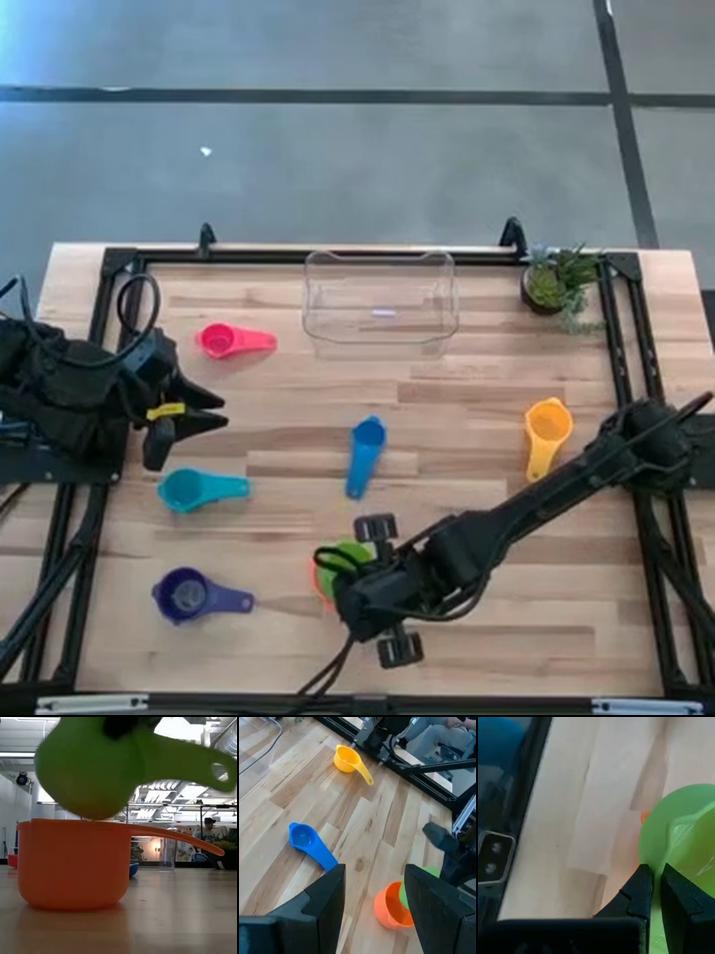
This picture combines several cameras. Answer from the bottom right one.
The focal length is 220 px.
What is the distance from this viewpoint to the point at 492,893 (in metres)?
0.230

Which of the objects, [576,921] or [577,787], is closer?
[576,921]

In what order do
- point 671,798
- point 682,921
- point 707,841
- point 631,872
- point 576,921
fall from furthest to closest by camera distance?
point 631,872 > point 707,841 > point 671,798 > point 682,921 > point 576,921

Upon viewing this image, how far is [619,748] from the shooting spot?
9.13 inches

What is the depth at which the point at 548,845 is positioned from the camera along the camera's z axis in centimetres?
23.0

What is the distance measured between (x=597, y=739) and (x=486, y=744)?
0.390 feet

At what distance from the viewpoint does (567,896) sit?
0.725ft

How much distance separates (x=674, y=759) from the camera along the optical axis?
0.222 m

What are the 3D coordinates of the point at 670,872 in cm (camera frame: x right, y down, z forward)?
(3.2, 1.6, 8.8)

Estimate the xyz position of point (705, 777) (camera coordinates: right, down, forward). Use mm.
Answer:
(116, -62, 214)

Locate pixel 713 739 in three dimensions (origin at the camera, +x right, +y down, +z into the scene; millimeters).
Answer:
(128, -106, 218)

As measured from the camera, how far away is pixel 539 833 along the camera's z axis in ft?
0.765

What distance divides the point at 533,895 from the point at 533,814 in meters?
0.082

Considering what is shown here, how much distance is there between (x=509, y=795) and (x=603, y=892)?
136 mm

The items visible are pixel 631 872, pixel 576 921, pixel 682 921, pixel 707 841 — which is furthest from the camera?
pixel 631 872

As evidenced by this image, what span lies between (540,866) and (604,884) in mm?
67

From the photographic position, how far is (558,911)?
0.724ft

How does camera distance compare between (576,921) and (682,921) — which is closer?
(576,921)

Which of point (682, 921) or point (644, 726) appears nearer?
point (682, 921)

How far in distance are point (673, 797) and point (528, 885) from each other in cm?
17.1

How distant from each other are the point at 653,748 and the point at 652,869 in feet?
0.573

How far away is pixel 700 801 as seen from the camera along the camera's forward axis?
93mm

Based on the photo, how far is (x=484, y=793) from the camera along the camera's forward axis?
0.661ft
